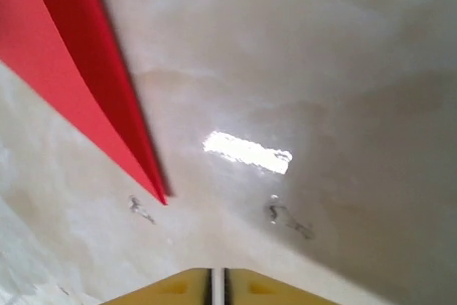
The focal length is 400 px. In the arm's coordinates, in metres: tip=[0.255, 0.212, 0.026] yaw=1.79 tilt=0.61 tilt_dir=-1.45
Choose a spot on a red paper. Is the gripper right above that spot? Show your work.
Red paper: pixel (53, 22)
Where the gripper would land: (258, 246)
Error right in the image ≈ -0.063 m
Error up in the image ≈ 0.056 m
Image right, in the arm's axes = (cos(yaw), sin(yaw)) = (cos(1.79), sin(1.79)) = (-0.217, 0.976)
Image up, in the arm's axes = (-sin(yaw), cos(yaw)) = (-0.976, -0.217)
Move = error right · image right + error up · image up = -0.063 · (-0.217, 0.976) + 0.056 · (-0.976, -0.217) = (-0.041, -0.074) m
New position = tip + move = (0.255, 0.212) + (-0.041, -0.074) = (0.214, 0.138) m
Distance to move = √((-0.041)² + (-0.074)²) = 0.085 m
Lined up (within 0.02 m)? 0.085 ≥ 0.02, so no
